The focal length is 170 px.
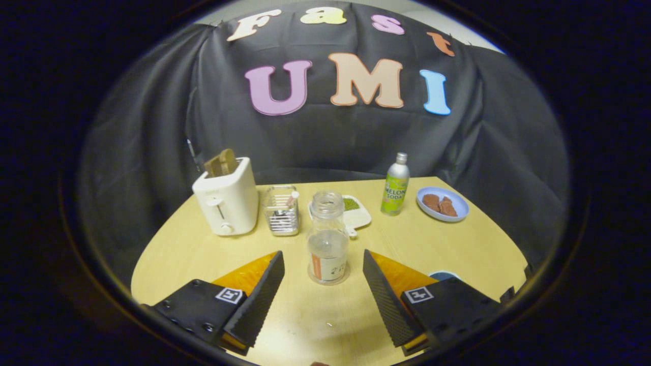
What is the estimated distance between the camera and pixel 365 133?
713 millimetres

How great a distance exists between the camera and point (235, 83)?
0.521 meters

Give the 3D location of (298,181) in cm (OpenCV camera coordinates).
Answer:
(-15.4, -4.6, 81.5)

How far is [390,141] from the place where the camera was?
0.736 meters

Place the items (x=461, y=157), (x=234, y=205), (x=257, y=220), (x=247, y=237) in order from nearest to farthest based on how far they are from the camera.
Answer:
(x=234, y=205)
(x=247, y=237)
(x=257, y=220)
(x=461, y=157)

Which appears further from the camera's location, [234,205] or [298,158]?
[298,158]

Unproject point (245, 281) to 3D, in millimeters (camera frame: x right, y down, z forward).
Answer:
(-54, 68, 81)

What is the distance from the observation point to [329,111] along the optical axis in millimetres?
653

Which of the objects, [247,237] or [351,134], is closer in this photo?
[247,237]

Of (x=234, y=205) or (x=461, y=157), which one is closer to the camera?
(x=234, y=205)

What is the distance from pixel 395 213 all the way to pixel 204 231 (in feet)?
1.863

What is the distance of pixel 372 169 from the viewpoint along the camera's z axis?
80.0 cm

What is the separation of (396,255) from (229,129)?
2.803 feet

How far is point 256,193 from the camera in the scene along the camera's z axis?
50.0cm

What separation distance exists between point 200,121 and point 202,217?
0.562 m

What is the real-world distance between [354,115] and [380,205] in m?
0.466

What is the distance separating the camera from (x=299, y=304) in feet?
0.696

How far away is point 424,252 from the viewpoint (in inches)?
12.57

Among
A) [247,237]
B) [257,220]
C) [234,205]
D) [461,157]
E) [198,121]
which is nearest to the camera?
[234,205]

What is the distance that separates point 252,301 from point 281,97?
0.770 metres

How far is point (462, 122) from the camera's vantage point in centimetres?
66.8

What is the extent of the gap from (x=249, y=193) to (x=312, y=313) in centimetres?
35.5

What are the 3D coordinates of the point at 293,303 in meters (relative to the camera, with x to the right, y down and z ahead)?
(-0.061, 0.220, 0.214)
